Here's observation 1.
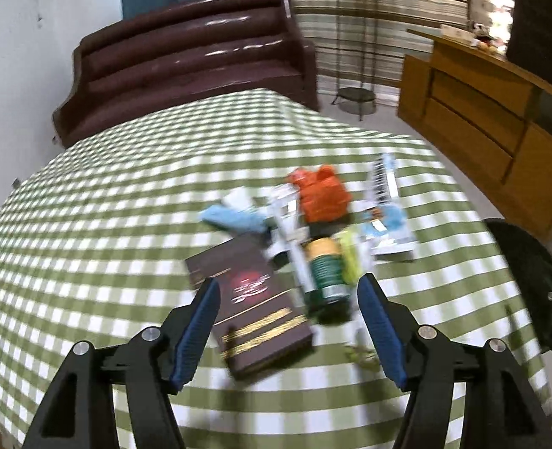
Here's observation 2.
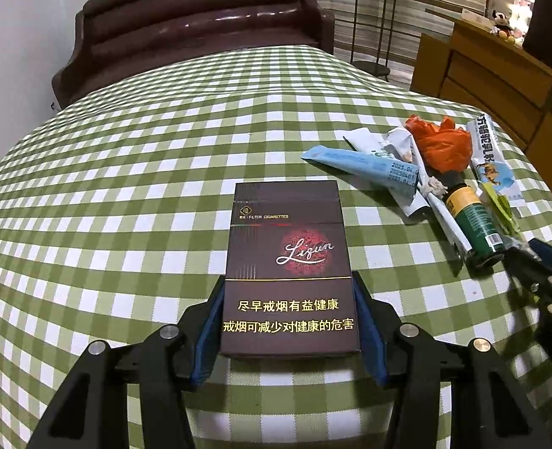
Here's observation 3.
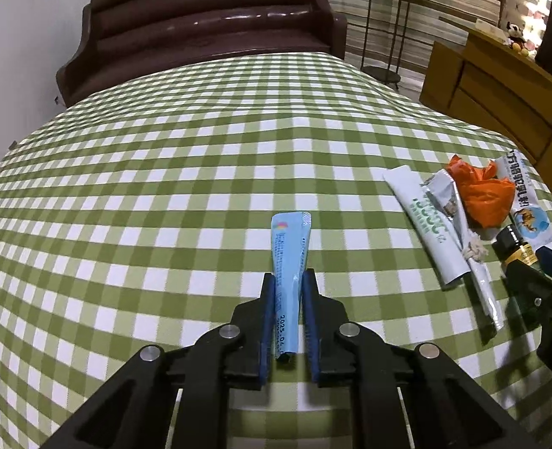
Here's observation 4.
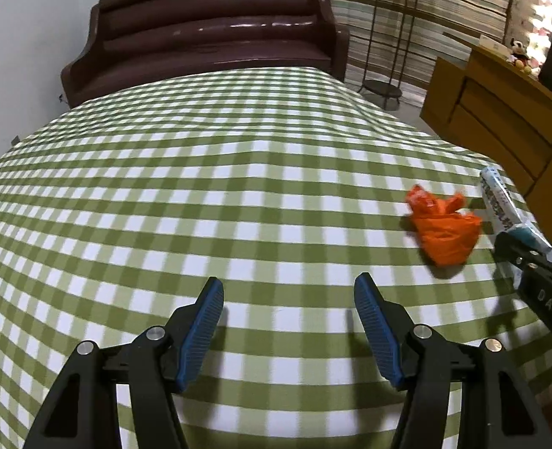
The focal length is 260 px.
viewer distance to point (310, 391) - 10.6 cm
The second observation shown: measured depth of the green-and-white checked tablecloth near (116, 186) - 17.9 cm
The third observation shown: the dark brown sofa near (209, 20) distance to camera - 131.8 cm
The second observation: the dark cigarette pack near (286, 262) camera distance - 10.9 cm
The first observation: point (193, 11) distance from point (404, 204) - 210.7 cm
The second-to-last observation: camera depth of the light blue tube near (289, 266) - 12.8 cm
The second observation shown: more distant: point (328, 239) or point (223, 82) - point (223, 82)
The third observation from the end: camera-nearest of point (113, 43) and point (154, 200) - point (154, 200)
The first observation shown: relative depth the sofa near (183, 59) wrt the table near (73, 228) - 130.0 cm
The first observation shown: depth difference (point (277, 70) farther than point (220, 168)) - 120.8 cm
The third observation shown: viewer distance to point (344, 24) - 113.2 cm
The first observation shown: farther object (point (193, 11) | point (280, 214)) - point (193, 11)
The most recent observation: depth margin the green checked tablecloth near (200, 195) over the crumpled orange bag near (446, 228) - 5.5 cm
